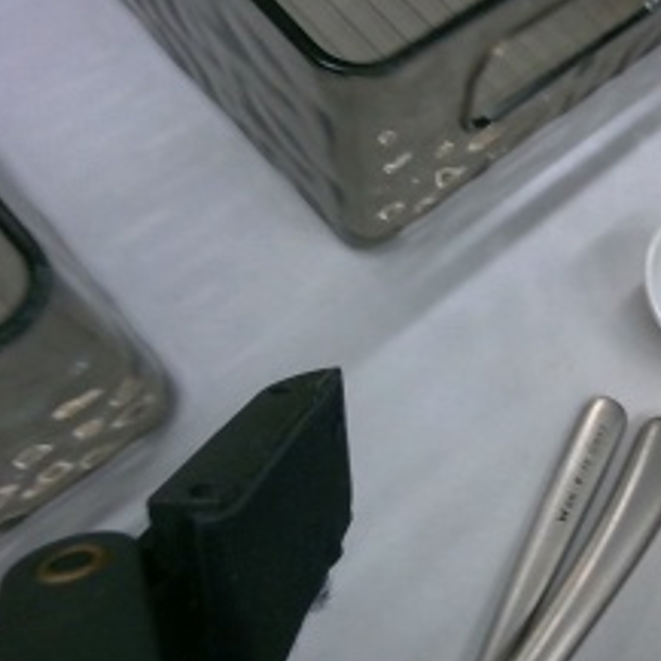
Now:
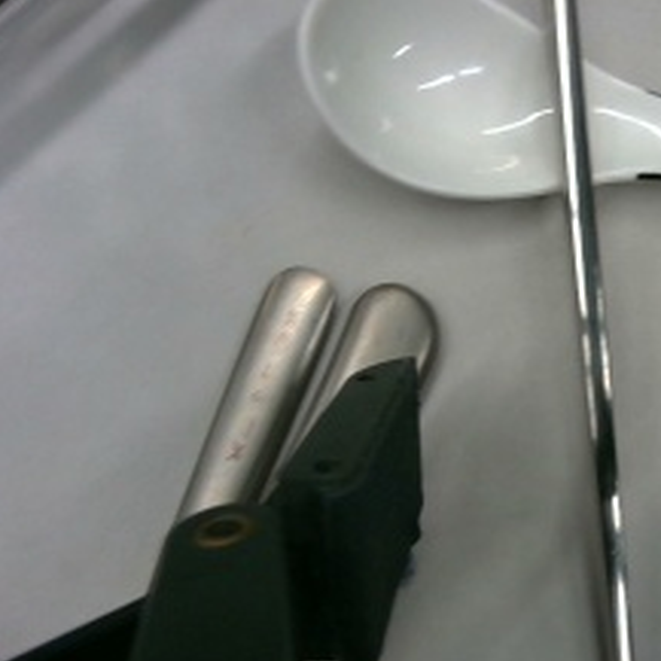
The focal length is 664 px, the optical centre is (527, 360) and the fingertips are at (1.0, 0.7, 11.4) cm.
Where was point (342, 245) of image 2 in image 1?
[632, 386]
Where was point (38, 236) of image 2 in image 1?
[441, 352]
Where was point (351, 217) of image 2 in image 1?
[639, 368]
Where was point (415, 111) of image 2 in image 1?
out of view
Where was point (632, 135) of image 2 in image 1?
out of view
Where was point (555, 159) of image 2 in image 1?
out of view
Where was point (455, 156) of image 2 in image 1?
out of view
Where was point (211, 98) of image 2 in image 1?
[552, 276]
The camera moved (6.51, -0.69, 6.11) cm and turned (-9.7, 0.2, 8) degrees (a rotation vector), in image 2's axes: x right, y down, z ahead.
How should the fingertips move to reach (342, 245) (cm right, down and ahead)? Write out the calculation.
Same point in image 1: (632, 386)
Lens distortion: small
With the camera's turn undone = (632, 386) rotated by (9.7, -0.2, -8) degrees = (625, 259)
Parallax in x = 625 − 342 = 283 px
Pixels from centre = 625 − 527 = 98 px
Depth = (focal length × move right − pixels from centre × move ahead) ÷ parallax = (664 × 6.51 − 98 × 6.11) ÷ 283 = (4322.64 − 598.78) ÷ 283 = 3723.86 ÷ 283 = 13.2 cm
Right of the camera = (x − centre x) × depth ÷ focal length = (342 − 527) × 13.2 ÷ 664 = -3.7 cm
Down from the camera = (y − centre y) × depth ÷ focal length = (245 − 360) × 13.2 ÷ 664 = -2.3 cm
From the fingertips = (right, down, depth) − fingertips = (-3.7, -2.3, 13.2) − (1.0, 0.7, 11.4) = (-4.7, -3.0, 1.8) cm
Would closing now pinch that exact spot? no
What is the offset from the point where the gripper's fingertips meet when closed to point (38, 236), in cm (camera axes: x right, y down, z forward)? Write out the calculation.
Same point in image 1: (441, 352)
Lens distortion: small
With the camera's turn undone = (441, 352) rotated by (9.7, -0.2, -8) degrees = (429, 251)
Parallax in x = 429 − 38 = 391 px
Pixels from centre = 429 − 527 = -98 px
Depth = (focal length × move right − pixels from centre × move ahead) ÷ parallax = (664 × 6.51 − (-98) × 6.11) ÷ 391 = (4322.64 − (-598.78)) ÷ 391 = 4921.42 ÷ 391 = 12.6 cm
Right of the camera = (x − centre x) × depth ÷ focal length = (38 − 527) × 12.6 ÷ 664 = -9.3 cm
Down from the camera = (y − centre y) × depth ÷ focal length = (236 − 360) × 12.6 ÷ 664 = -2.4 cm
From the fingertips = (right, down, depth) − fingertips = (-9.3, -2.4, 12.6) − (1.0, 0.7, 11.4) = (-10.3, -3.1, 1.2) cm
Would closing now pinch that exact spot? no
